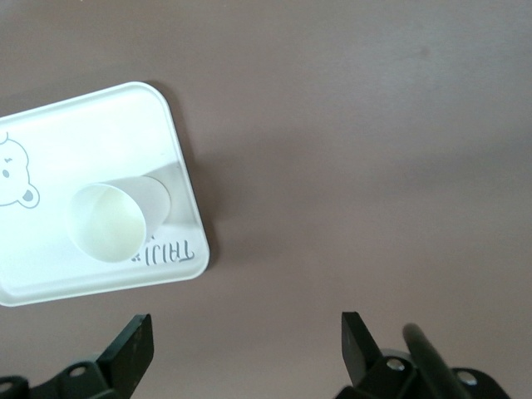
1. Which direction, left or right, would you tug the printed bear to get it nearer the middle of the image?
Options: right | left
right
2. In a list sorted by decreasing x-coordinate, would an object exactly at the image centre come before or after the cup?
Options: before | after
before
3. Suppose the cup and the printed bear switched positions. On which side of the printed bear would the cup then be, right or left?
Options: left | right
left
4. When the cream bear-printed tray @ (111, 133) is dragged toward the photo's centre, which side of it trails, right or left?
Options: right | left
left
